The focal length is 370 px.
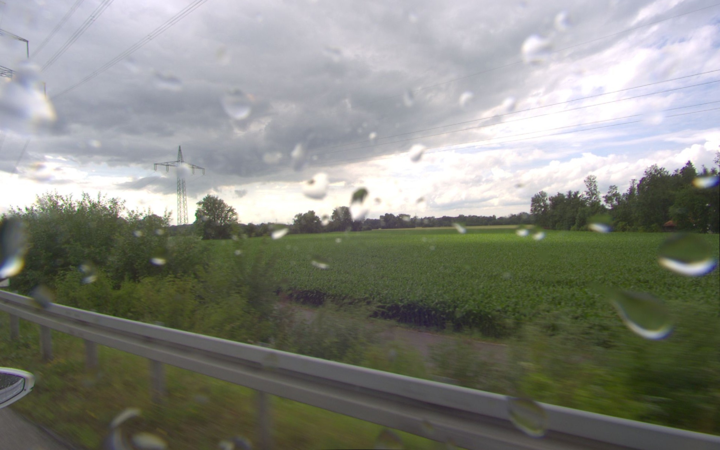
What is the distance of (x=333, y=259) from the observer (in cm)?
5347

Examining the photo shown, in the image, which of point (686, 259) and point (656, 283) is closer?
point (656, 283)

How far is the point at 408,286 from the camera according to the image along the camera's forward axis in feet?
87.0

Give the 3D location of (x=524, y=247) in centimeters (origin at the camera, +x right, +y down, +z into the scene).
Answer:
(2938, 269, 6617)

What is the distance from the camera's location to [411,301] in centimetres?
2216

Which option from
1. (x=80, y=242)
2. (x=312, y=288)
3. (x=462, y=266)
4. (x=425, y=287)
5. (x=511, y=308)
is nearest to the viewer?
(x=80, y=242)

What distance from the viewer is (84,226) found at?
14446 millimetres

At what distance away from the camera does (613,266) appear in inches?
1381

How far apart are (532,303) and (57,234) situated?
22.3 m

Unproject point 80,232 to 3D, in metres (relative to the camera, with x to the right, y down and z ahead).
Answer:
(-10.76, 0.04, 14.15)

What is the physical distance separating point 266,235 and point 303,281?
2072 cm

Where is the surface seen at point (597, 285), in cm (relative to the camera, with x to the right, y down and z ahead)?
(1679, 368, 2603)

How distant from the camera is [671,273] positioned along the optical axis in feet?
96.8

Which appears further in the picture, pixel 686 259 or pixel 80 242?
pixel 686 259

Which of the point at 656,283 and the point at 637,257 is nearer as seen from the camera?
the point at 656,283

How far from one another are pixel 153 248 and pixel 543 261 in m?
40.7

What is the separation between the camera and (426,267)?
131 feet

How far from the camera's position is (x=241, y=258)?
1016 cm

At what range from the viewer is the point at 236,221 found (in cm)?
1045

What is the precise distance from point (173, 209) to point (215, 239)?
1949 mm

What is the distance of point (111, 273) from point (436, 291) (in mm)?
17864

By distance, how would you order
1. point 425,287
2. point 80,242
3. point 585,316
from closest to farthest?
point 80,242 → point 585,316 → point 425,287

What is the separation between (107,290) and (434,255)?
4801cm
